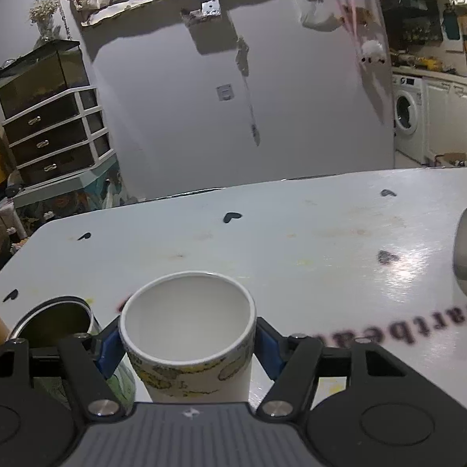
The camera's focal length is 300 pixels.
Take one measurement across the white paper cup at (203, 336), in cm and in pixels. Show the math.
Physical size: about 5.3 cm
Edges: (121, 337), (254, 336)
Size in pixels = sqrt((254 - 121)^2 + (337 - 336)^2) = 133 px
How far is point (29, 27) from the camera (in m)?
0.788
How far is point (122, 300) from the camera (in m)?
0.323
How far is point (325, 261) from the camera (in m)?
0.297
